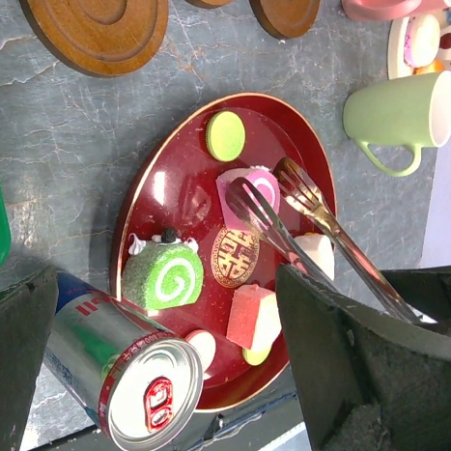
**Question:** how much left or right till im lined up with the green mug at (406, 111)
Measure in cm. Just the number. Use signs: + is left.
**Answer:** -26.2

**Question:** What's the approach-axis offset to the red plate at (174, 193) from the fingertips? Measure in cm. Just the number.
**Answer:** 14.5

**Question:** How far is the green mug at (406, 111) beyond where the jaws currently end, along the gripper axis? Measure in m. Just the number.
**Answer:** 0.277

